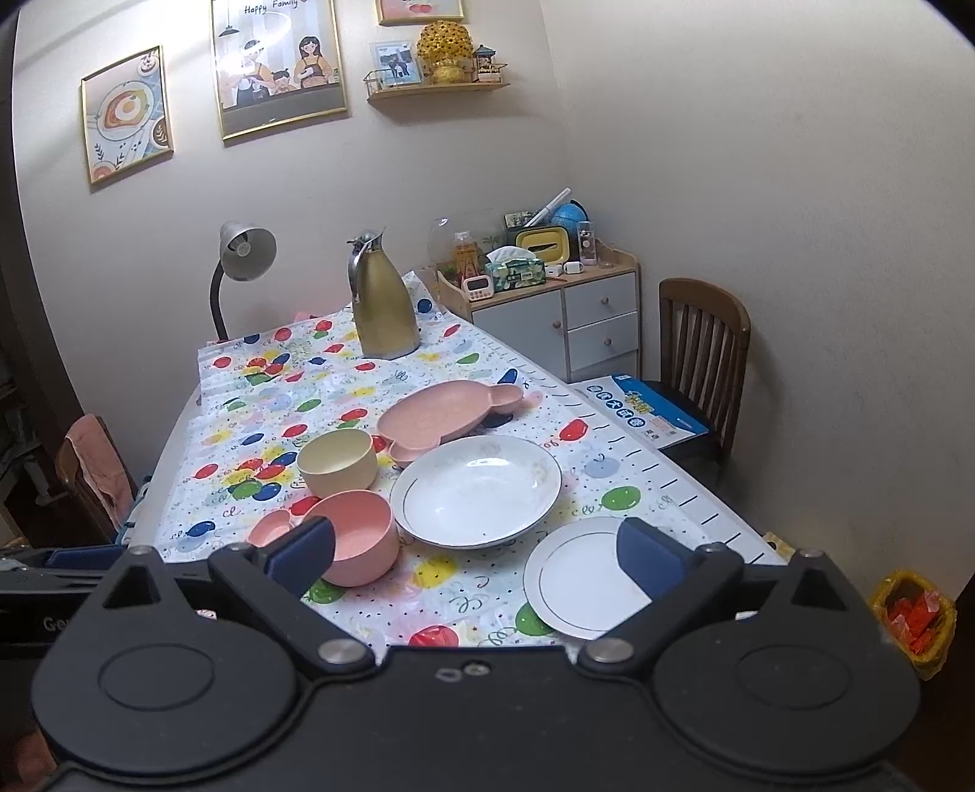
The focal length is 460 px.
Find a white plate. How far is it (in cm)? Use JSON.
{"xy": [472, 493], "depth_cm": 55.8}
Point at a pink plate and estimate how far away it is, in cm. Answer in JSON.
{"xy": [438, 413], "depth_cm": 74.4}
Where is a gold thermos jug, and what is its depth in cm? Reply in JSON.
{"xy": [384, 314], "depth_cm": 96.1}
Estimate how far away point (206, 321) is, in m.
1.171
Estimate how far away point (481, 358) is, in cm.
90.7
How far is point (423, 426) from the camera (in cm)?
71.6
